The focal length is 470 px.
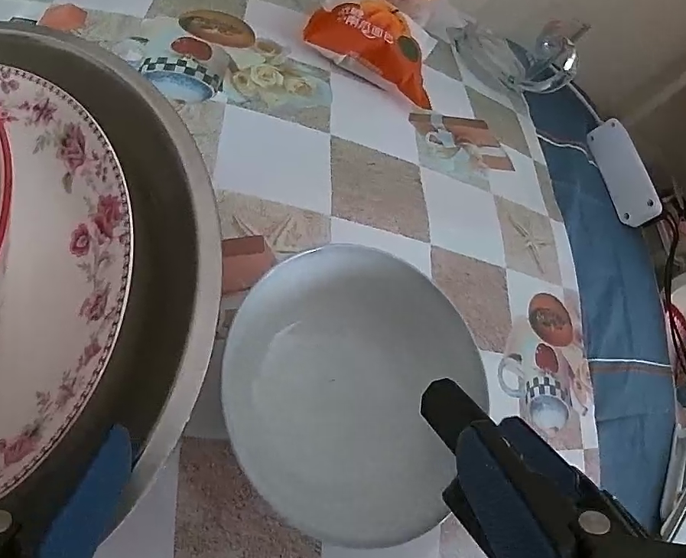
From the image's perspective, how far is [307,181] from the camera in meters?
0.260

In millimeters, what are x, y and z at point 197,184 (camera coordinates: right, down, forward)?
(-50, -33, 156)

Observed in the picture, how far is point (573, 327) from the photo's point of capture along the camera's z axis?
1.083ft

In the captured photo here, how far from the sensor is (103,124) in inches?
6.00

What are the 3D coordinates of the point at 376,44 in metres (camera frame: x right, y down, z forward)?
(0.026, -0.160, 0.293)

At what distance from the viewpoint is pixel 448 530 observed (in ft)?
0.716

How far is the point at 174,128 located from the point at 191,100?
0.099 metres

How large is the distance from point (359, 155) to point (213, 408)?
0.178 meters

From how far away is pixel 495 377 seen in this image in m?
0.271

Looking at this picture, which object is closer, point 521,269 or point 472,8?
point 521,269

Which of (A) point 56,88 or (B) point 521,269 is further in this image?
(B) point 521,269

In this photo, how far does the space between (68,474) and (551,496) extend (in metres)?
0.096

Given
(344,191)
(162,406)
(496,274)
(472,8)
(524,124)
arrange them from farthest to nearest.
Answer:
(472,8) → (524,124) → (496,274) → (344,191) → (162,406)

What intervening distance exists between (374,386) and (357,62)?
222 millimetres

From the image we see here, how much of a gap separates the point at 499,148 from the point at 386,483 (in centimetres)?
29.6

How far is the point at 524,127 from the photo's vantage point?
1.350ft

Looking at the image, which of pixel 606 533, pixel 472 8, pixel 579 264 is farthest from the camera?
pixel 472 8

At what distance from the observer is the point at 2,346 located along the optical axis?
0.134 m

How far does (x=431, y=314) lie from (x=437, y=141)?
177 millimetres

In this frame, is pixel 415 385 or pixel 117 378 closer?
pixel 117 378

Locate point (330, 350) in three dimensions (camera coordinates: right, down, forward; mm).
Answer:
(-5, 31, 201)

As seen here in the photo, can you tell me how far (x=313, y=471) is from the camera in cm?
18.0

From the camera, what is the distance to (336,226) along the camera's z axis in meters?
0.257
